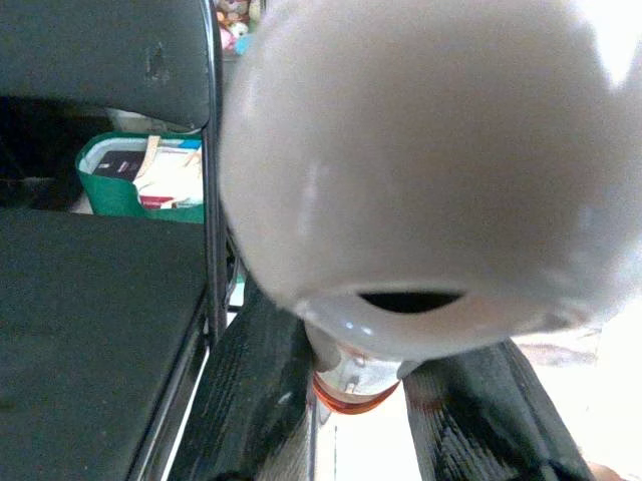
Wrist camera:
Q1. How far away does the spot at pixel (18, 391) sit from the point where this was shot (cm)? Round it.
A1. 37 cm.

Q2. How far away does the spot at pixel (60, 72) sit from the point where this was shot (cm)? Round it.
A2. 38 cm.

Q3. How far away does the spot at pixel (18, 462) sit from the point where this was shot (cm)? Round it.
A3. 33 cm.

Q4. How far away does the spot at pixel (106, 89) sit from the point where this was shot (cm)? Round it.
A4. 38 cm.

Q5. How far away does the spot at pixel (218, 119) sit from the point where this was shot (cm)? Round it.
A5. 38 cm.

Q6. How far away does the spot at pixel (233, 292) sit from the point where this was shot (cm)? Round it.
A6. 47 cm.

